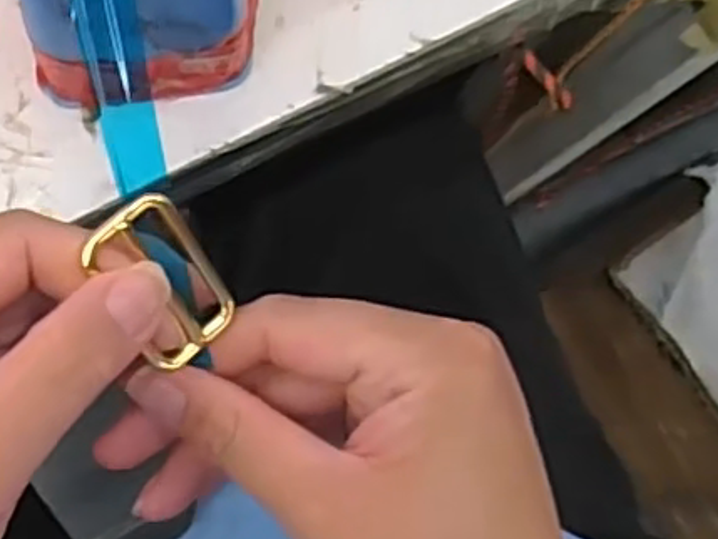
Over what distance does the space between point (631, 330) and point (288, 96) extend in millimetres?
493

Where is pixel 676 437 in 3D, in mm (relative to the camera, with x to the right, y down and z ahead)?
(235, 131, 816)

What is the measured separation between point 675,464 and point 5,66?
2.192 feet

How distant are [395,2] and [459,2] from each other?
0.021m

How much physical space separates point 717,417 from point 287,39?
0.526 m

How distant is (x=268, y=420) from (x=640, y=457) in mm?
678

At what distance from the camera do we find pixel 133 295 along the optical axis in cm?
24.2

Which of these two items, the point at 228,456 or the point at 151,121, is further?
the point at 151,121

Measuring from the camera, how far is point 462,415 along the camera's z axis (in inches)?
10.00

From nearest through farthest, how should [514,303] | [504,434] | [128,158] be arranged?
1. [504,434]
2. [128,158]
3. [514,303]

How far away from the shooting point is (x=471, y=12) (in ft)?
1.153

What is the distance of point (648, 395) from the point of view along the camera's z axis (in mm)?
824

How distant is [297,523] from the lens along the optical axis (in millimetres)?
256

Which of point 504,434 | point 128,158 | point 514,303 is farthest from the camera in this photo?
point 514,303

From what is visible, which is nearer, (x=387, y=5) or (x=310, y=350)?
(x=310, y=350)

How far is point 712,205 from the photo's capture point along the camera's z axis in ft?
2.466

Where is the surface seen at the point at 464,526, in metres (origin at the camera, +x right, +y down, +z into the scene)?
(0.025, 0.064, 0.251)

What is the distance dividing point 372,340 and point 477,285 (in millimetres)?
227

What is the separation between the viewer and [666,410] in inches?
31.81

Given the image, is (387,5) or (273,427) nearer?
(273,427)

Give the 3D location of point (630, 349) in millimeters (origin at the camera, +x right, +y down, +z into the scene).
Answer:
(200, 63, 816)

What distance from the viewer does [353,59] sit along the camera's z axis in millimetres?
345

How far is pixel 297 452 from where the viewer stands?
0.261 m
